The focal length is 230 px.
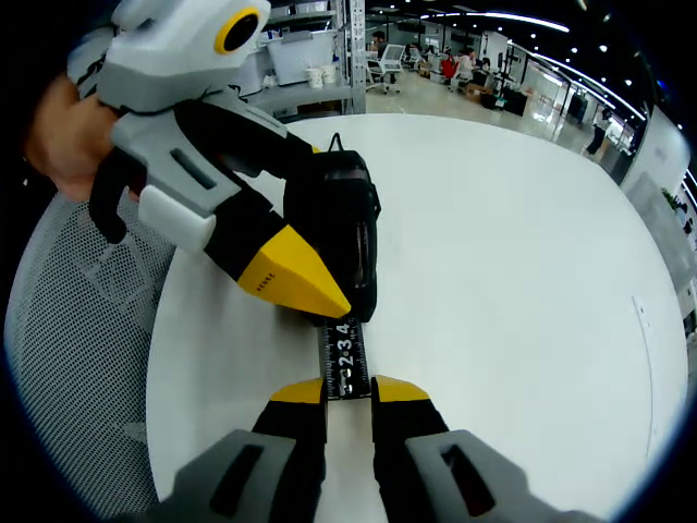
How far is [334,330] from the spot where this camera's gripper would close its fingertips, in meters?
0.03

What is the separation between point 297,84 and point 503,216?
1050 mm

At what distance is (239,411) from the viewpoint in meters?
0.11

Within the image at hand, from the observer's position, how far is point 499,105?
2588 millimetres

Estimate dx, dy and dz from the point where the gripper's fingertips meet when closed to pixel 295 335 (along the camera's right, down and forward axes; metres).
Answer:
(-0.042, -0.019, 0.019)

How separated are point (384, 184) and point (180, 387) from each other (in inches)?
10.36

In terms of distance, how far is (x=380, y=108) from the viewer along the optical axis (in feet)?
7.55

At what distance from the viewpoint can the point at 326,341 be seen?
12.5 cm

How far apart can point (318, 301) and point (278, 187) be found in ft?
0.61

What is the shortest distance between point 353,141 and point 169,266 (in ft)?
0.94

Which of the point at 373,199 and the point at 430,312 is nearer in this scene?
the point at 373,199

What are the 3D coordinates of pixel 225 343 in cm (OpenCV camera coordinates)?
(-9.0, 5.2, 14.0)

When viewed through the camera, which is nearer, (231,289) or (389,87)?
(231,289)

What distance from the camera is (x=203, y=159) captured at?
7.0 centimetres

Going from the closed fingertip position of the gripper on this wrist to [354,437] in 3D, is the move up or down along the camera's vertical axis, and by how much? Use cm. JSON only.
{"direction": "down", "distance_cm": 3.5}

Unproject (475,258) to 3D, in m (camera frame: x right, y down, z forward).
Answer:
(0.103, -0.009, 0.174)

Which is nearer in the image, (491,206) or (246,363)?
(246,363)

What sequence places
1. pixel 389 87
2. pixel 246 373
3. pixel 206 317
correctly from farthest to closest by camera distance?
pixel 389 87 → pixel 206 317 → pixel 246 373

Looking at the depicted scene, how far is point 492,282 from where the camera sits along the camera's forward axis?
16.1 centimetres

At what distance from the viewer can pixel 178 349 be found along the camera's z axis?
13.5 centimetres

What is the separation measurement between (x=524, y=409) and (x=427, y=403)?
0.10 m

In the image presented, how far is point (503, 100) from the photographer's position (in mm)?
2515

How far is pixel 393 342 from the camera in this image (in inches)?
5.52

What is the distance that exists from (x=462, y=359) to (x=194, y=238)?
15.8 centimetres

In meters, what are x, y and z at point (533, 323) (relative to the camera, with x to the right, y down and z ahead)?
(0.144, 0.043, 0.140)

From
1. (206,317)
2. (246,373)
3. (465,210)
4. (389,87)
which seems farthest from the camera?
(389,87)

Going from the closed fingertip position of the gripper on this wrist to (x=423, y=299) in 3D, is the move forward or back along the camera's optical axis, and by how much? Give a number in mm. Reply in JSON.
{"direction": "forward", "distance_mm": 31}
